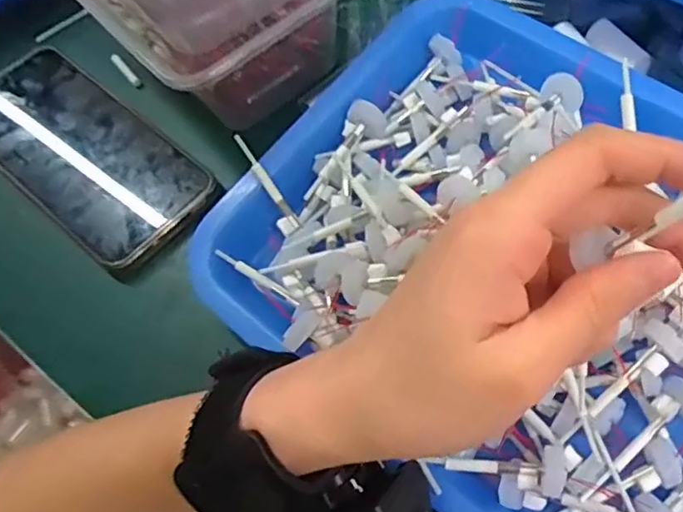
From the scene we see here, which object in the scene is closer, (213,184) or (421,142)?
(421,142)

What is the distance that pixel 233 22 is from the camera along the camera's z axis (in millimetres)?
342

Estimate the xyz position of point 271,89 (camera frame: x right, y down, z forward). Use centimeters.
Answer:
(-4.0, -10.4, 40.1)

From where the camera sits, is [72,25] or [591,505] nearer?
[591,505]

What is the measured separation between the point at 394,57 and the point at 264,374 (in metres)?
0.210

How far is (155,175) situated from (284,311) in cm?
12.8

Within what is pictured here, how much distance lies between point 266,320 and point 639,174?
19.1cm

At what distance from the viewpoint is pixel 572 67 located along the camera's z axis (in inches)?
11.59

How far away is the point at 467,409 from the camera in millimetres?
155

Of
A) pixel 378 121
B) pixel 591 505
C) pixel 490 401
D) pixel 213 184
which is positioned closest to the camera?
pixel 490 401

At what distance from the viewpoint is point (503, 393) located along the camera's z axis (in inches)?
6.05

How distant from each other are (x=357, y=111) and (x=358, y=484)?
197 mm

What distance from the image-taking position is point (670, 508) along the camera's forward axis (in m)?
0.215

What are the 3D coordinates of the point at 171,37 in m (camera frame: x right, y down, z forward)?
(-0.083, -0.111, 0.338)

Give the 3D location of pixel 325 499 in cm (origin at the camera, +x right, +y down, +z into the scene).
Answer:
(-0.5, 8.8, 21.3)

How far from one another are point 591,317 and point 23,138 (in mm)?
359

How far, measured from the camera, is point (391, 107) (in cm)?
34.8

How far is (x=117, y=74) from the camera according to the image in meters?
0.427

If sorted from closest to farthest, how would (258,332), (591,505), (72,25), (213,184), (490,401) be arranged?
(490,401)
(591,505)
(258,332)
(213,184)
(72,25)

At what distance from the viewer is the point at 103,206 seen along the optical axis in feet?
1.201

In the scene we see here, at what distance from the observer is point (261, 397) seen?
199mm

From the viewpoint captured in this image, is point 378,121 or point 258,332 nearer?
point 258,332

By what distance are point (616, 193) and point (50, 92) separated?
36.3 centimetres
